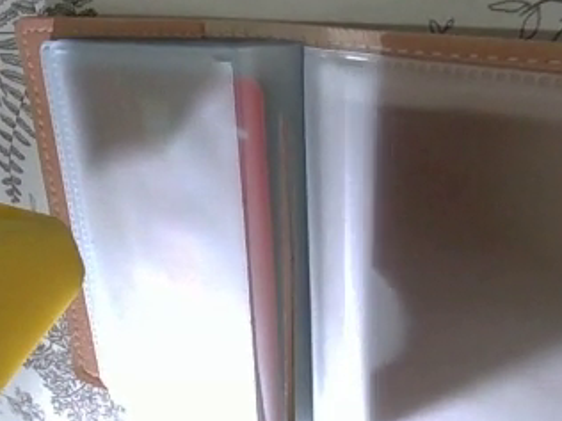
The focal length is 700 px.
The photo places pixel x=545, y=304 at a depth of 10.9 cm.
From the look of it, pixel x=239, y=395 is 16.3 cm from the camera.
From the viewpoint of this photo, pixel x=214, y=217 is 14.2 cm away.
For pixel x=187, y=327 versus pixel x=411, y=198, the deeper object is pixel x=187, y=327.
